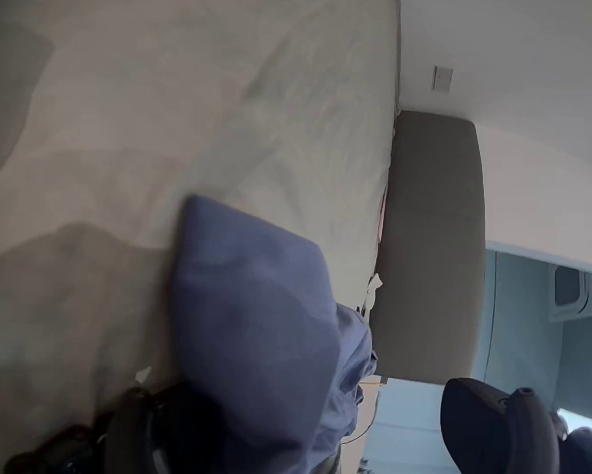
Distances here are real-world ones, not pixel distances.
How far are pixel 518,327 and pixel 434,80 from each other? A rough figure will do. The distance is about 4.7 m.
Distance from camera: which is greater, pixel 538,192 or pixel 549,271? Pixel 549,271 is further away.
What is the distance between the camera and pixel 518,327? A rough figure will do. I'd say 3.1 m.
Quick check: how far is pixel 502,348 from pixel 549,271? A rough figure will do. Straight line: 2.1 m.
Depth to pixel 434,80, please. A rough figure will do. The camera is 1.1 m from pixel 434,80.
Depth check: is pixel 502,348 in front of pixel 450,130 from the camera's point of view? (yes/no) no
